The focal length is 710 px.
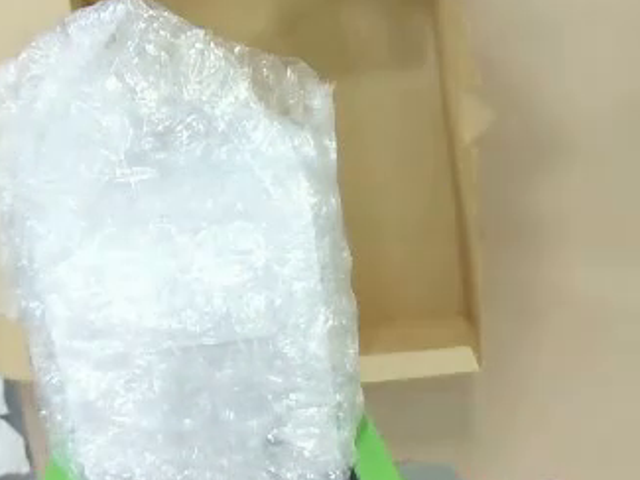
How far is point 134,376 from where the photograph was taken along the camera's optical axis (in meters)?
0.11

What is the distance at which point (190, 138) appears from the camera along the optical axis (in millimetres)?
103

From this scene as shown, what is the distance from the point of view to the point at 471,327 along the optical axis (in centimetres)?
38.8

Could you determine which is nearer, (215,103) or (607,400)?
(215,103)

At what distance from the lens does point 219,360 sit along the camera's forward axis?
113mm

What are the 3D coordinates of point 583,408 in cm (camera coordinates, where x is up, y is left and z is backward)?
(-10.5, -16.9, -42.7)

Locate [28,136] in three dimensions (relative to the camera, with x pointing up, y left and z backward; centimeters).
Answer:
(1.5, 4.3, -9.9)

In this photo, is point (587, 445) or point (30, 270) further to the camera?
point (587, 445)

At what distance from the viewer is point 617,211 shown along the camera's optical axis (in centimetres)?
40.3

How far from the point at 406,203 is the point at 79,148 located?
330 mm

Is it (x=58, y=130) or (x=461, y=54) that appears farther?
(x=461, y=54)

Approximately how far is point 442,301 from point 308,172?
33.0 cm

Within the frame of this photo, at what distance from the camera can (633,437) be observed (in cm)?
42.5

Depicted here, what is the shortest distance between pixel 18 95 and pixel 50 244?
23 mm

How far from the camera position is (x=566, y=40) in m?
0.39

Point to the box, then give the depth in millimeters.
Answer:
[440,156], 412 millimeters

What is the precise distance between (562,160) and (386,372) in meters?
0.17

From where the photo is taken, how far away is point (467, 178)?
36.3 cm
